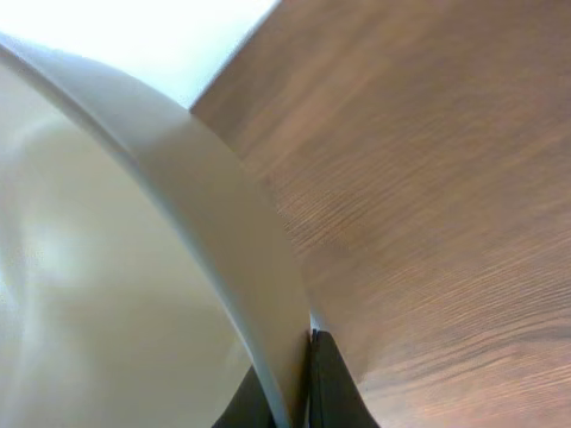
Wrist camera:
Using depth, how far is pixel (425, 202) from pixel (502, 120)?

87 mm

what depth is pixel (488, 316) at

316 mm

Could you tell me how far apart pixel (349, 35) and pixel (488, 316) really are?

278 mm

What's the camera depth reading for pixel (564, 235)?

279 mm

